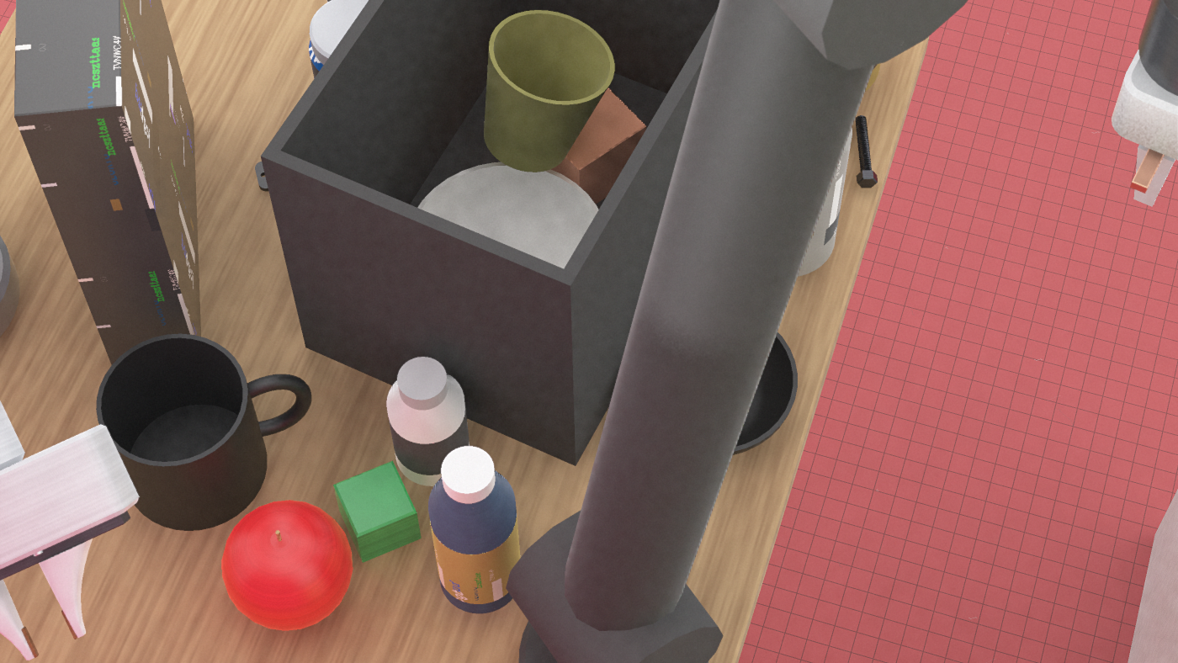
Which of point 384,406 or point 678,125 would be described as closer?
point 678,125

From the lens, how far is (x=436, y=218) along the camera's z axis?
4.101ft

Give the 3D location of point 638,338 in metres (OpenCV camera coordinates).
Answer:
(0.023, 0.003, 1.028)

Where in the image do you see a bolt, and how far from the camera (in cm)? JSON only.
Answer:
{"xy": [864, 155], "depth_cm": 152.6}

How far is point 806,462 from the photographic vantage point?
217.9 cm

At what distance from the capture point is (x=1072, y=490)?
2.161 m

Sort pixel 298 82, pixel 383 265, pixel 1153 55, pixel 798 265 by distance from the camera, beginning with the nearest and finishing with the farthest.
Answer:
pixel 798 265, pixel 1153 55, pixel 383 265, pixel 298 82

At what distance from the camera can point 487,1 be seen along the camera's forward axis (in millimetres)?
1500

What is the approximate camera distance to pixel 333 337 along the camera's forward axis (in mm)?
1429

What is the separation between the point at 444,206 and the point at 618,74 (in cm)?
17.7

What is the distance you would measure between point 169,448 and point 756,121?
65.9cm

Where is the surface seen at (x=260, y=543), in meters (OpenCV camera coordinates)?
(-0.195, 0.126, 1.311)

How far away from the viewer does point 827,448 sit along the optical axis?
7.176 feet

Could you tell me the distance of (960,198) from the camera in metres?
2.337

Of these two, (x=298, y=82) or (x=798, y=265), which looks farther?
(x=298, y=82)

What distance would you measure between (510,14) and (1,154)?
0.369 m

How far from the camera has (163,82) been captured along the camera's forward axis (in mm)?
1411

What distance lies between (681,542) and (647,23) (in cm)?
48.7

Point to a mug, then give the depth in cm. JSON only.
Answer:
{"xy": [184, 420], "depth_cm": 143.1}
